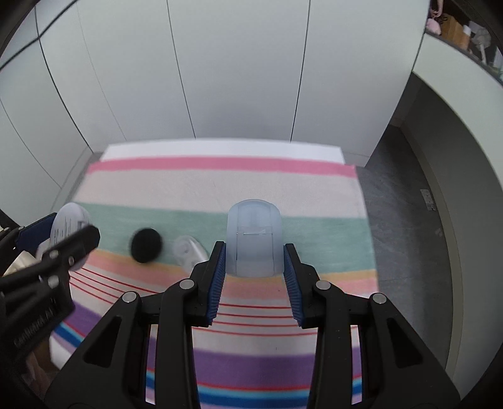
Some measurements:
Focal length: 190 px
Of the striped cloth and the pale blue translucent lid-shaped case, the one farther from the camera is the striped cloth.
Side to side, the width of the pale blue translucent lid-shaped case is about 0.040 metres.
The 3D distance between the black round puff at pixel (146, 245) and the pale blue translucent lid-shaped case at pixel (255, 241) comes to 0.192 metres.
